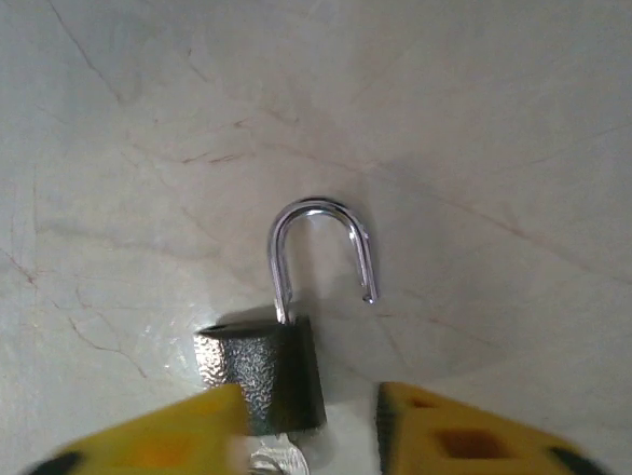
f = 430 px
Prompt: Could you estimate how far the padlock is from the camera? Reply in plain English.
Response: That's 10.6 cm.

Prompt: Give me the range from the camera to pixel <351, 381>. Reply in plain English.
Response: It's roughly 11.4 cm from the lens.

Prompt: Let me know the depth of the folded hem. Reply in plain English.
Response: I can't answer that: there isn't a folded hem in the photo.

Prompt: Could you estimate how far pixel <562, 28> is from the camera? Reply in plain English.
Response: It's roughly 9.6 cm from the lens.

